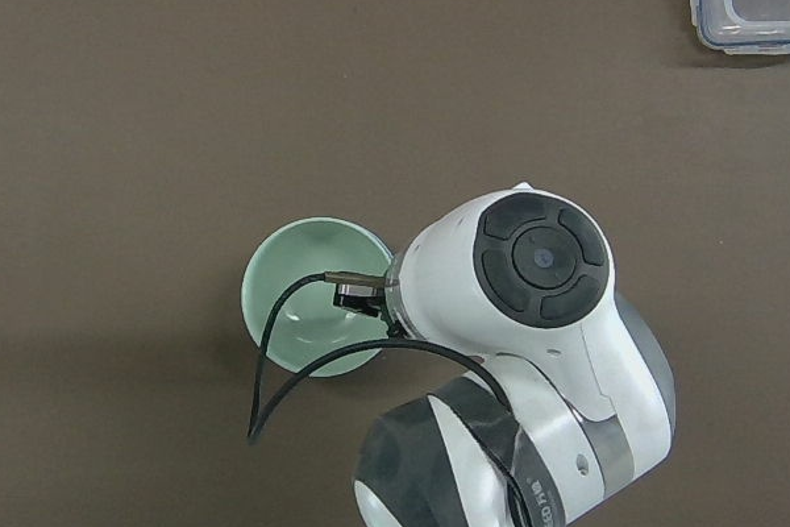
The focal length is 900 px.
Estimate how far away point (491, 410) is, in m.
0.461
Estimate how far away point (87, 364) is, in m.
0.844
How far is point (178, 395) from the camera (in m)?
0.840
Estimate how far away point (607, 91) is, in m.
0.874
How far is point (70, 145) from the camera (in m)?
0.872
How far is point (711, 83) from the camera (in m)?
0.874
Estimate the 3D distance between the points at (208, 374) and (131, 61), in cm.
31.1
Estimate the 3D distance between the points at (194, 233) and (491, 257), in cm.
46.5
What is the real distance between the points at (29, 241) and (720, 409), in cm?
66.5
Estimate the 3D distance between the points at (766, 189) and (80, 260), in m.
0.650
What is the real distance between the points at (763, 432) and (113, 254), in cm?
62.7
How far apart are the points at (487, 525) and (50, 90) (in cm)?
62.5
